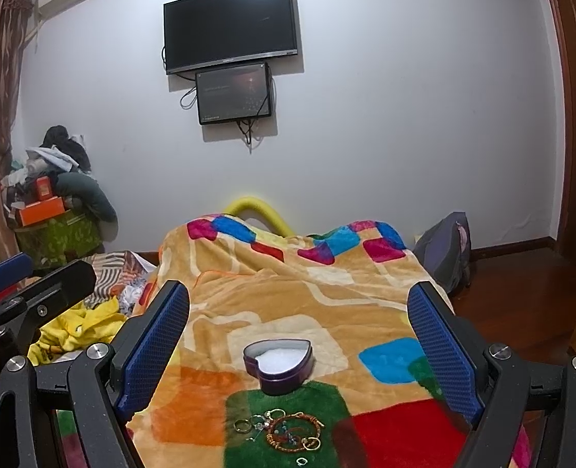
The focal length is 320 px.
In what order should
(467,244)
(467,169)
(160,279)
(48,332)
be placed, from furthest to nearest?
(467,169), (467,244), (160,279), (48,332)

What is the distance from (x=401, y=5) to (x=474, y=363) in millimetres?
1888

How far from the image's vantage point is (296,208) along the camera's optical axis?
178.1cm

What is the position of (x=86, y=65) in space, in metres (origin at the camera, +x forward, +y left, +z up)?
(1.538, 1.330, 1.052)

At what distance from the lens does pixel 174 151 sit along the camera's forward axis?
1.709 metres

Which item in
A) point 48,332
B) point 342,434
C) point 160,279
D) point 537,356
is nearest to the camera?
point 342,434

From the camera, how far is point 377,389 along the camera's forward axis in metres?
0.367

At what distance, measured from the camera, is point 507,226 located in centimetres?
174.6

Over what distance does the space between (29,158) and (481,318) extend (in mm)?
2740

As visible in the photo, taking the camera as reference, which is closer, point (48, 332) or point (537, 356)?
point (48, 332)

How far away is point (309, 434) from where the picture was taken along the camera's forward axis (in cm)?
31.7

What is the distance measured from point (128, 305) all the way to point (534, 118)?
2339 millimetres

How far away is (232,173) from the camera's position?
1.735 m

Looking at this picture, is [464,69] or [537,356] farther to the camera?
[464,69]

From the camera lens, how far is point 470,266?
176.9cm

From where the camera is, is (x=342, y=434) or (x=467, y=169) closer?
(x=342, y=434)

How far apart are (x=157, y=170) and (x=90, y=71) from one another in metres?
0.843

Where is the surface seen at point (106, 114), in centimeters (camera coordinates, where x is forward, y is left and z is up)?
(164.7, 114.2, 71.8)

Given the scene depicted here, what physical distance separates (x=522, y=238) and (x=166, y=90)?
249.5 cm

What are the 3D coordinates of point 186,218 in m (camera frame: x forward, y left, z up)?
(1.844, 0.608, 0.089)

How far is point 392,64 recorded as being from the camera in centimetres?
146.9

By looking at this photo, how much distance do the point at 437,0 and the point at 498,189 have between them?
122.0 centimetres

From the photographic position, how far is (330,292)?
633 mm
